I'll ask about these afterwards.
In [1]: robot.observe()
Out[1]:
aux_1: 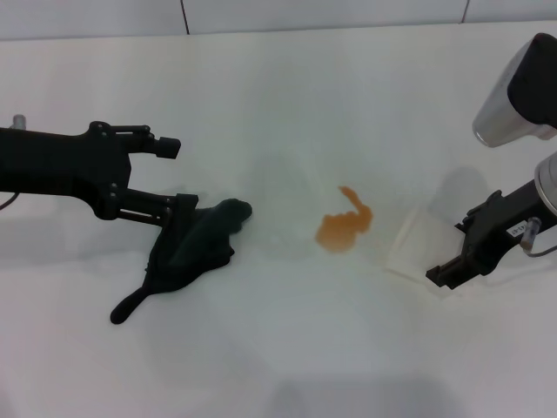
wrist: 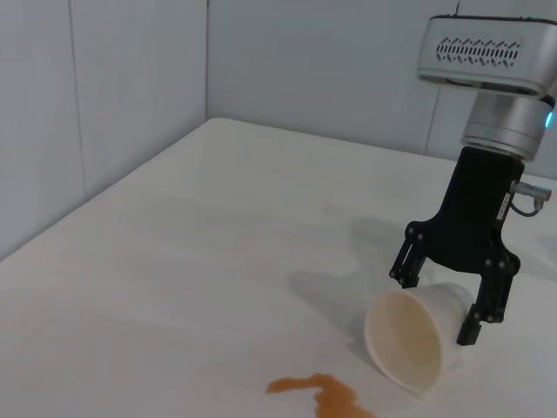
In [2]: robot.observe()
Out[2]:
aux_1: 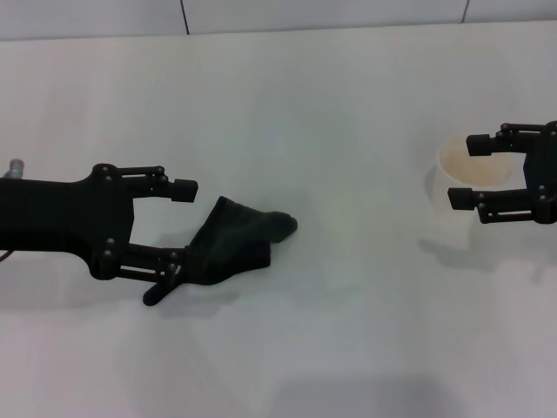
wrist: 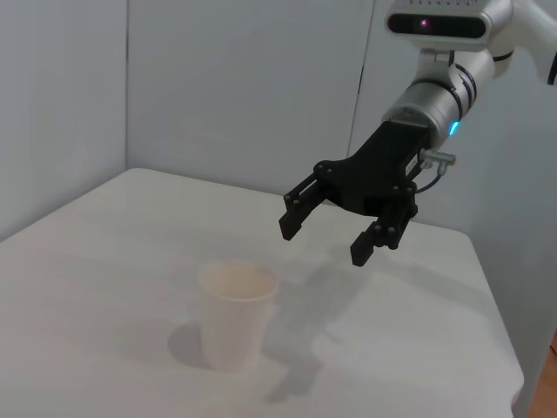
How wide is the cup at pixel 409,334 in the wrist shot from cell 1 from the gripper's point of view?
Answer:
Approximately 76 mm.
